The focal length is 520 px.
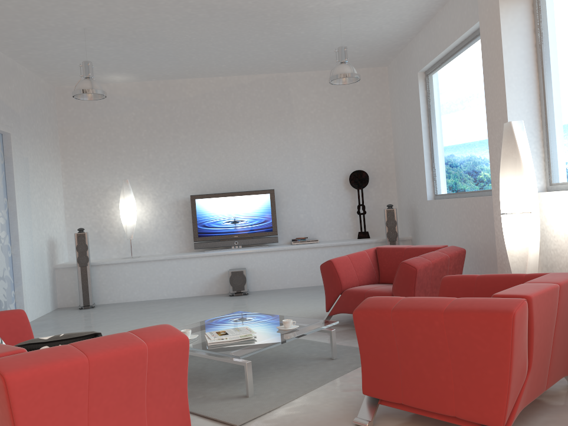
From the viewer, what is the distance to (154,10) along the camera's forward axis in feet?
18.8

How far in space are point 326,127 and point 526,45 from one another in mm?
4444

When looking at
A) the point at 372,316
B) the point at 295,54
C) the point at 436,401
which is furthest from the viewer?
the point at 295,54

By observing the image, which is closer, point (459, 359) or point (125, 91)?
point (459, 359)

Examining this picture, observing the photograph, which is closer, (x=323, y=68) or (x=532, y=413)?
(x=532, y=413)

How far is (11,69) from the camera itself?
22.7 feet

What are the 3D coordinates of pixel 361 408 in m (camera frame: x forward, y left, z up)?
(2.94, -0.43, -1.10)

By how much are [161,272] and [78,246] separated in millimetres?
1272

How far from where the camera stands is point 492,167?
193 inches

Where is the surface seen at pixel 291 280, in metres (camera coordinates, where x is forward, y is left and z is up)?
(8.14, -0.11, -1.05)

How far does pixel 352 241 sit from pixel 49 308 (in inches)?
182

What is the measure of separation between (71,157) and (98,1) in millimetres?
3727

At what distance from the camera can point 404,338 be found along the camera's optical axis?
2725mm

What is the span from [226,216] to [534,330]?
20.7 feet

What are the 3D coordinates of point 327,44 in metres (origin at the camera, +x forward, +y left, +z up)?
(7.38, -0.62, 2.38)

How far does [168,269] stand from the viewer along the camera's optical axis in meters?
8.03

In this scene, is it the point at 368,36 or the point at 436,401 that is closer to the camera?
the point at 436,401

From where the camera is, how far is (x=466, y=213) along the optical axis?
19.9 feet

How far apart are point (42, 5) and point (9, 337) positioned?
3600 millimetres

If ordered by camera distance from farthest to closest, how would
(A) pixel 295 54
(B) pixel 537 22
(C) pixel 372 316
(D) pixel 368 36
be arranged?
(A) pixel 295 54
(D) pixel 368 36
(B) pixel 537 22
(C) pixel 372 316

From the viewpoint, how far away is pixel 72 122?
8.51m

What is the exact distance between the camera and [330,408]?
317 cm

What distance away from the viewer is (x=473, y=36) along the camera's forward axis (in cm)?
574
